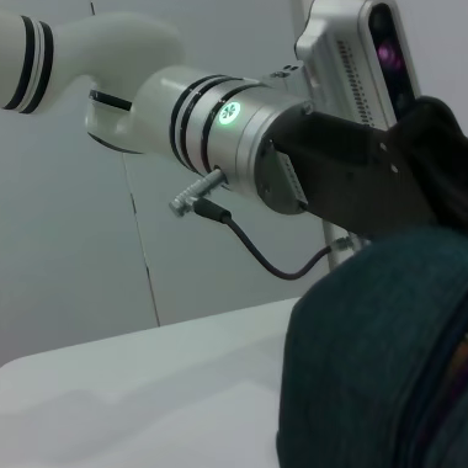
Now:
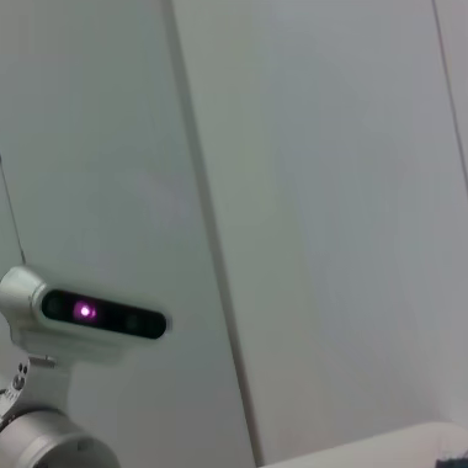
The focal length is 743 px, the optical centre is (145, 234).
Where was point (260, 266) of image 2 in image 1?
hidden
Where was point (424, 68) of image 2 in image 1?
out of view
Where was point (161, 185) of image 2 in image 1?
[256, 26]
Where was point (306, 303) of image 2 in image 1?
hidden
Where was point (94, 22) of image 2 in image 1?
out of view
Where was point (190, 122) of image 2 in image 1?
out of view
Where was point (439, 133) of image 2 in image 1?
out of view
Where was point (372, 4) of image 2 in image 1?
out of view
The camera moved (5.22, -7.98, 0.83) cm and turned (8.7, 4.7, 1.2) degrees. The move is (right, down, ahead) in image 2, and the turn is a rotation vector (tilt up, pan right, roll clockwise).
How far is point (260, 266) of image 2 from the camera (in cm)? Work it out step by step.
Same point in image 1: hidden, so can't triangulate
Depth ~ 117.5 cm
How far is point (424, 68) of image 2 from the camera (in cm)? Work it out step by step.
Same point in image 1: out of view, so can't triangulate
Depth ~ 64.9 cm
